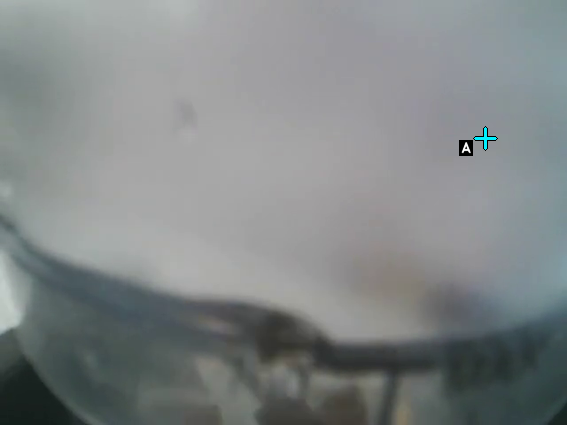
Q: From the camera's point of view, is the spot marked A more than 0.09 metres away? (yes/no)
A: yes
